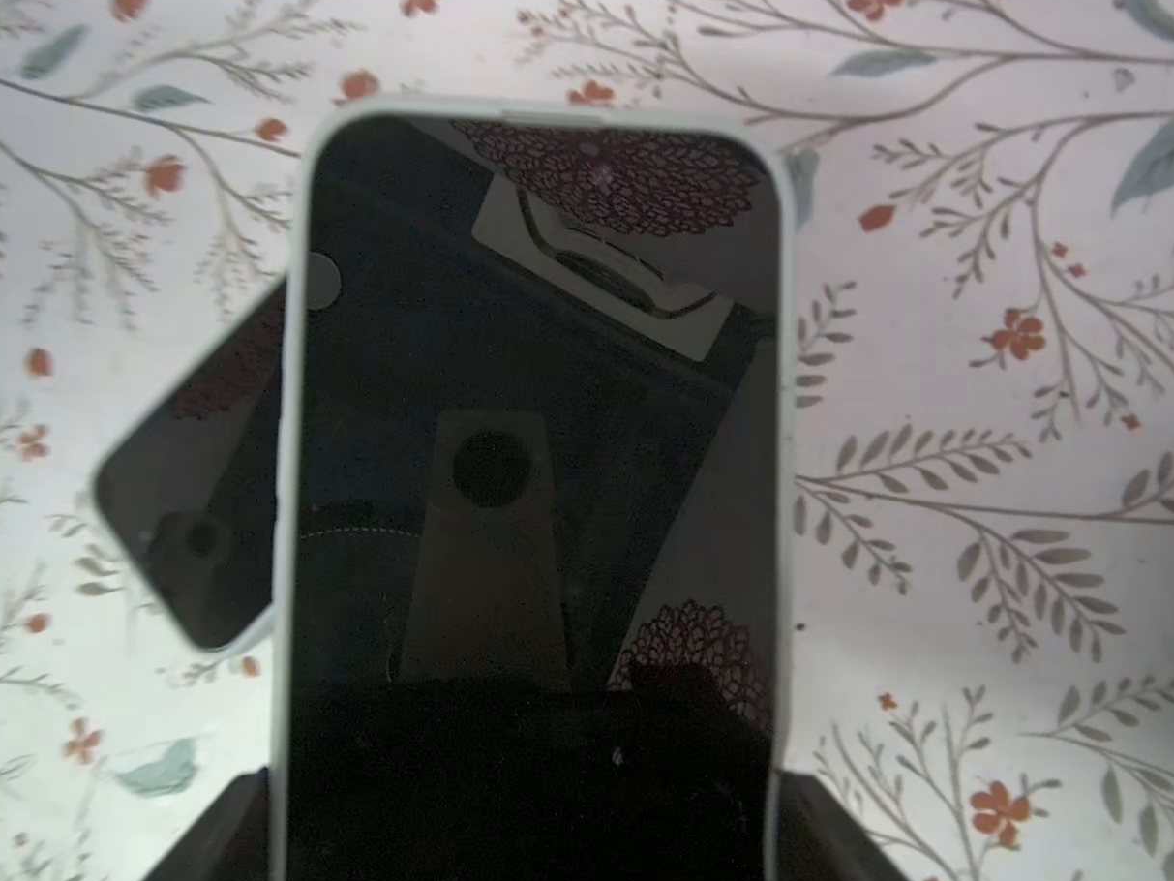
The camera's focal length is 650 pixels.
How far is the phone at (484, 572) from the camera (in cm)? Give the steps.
True span ~ 7.5 cm
Edge pixels: (275, 567), (784, 581)
Apparent span = sqrt((784 - 275)**2 + (581 - 567)**2) = 509 px
Distance = focal length * true span / apparent span = 650 * 7.5 / 509 = 9.6 cm
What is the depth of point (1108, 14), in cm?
19.2
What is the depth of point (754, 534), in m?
0.100
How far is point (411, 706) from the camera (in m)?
0.090
